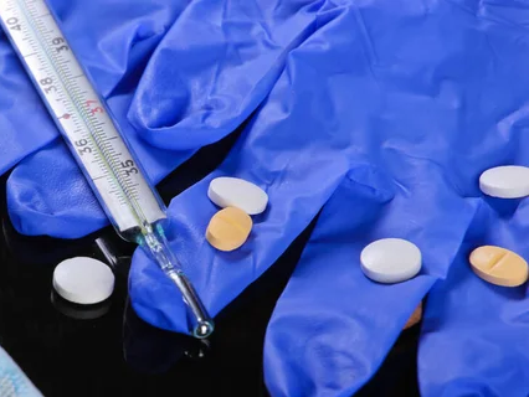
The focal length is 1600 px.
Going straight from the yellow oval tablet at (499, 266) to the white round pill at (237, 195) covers 55 millimetres.
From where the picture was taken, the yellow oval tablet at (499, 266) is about 319 millimetres away.
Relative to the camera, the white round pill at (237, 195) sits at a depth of 333 millimetres.
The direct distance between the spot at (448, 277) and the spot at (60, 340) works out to 79 millimetres.
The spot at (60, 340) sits 314 millimetres from the camera.
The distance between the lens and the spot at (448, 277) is 322 millimetres.
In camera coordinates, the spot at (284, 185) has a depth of 341 millimetres.
